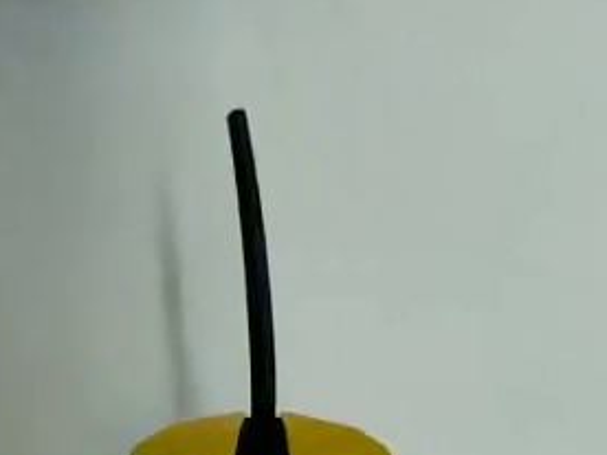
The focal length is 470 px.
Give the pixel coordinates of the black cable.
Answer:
(251, 258)

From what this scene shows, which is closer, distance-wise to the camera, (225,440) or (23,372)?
(225,440)

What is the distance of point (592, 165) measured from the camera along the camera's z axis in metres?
0.275

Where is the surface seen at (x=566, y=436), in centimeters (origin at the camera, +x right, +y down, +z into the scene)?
(12.8, 10.1, 18.1)

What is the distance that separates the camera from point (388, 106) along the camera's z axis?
0.806 ft

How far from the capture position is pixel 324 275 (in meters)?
0.190

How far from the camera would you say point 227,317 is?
0.172 metres

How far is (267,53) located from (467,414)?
0.677 ft

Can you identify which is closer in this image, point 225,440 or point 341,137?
point 225,440

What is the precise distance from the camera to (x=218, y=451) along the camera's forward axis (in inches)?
3.25

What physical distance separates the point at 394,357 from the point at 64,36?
0.233 metres

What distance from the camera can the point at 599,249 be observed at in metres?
0.240

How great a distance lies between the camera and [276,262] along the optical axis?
187mm

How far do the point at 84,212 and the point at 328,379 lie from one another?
0.118m

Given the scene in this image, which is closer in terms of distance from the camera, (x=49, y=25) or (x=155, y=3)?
(x=49, y=25)

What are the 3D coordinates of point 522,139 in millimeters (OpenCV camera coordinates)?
(138, -52, 264)

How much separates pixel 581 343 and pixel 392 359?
0.113 m

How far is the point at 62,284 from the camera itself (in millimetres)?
160
